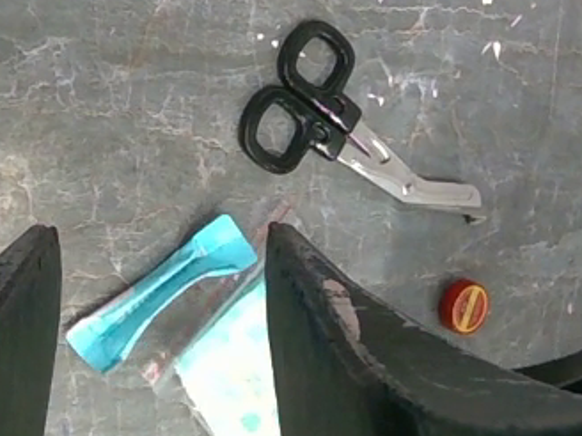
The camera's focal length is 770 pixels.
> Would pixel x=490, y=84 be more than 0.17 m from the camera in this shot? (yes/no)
Yes.
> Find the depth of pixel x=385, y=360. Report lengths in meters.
0.086 m.
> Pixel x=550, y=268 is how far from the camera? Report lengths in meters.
0.430 m.
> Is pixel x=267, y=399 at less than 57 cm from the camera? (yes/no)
Yes.
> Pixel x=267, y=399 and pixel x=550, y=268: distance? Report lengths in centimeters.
18.1 cm.
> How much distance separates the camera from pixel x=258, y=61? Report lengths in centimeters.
29.3 cm.
